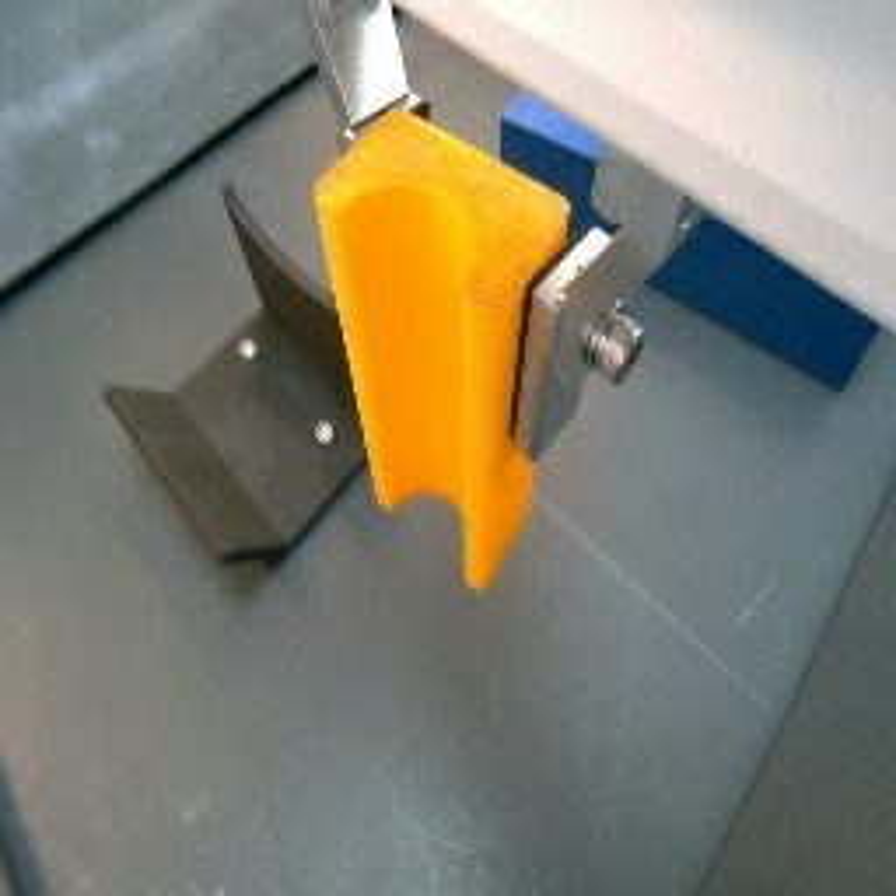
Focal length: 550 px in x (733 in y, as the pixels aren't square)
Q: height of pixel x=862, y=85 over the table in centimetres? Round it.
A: ~21 centimeters
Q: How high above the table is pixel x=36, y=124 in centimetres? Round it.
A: ~5 centimeters
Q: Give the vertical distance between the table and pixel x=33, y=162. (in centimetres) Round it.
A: ~4 centimeters
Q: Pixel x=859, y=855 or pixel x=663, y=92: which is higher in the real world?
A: pixel x=663, y=92
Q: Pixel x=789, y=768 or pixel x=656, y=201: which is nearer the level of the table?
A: pixel x=789, y=768
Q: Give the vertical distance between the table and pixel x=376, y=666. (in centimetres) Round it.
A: ~0 centimeters
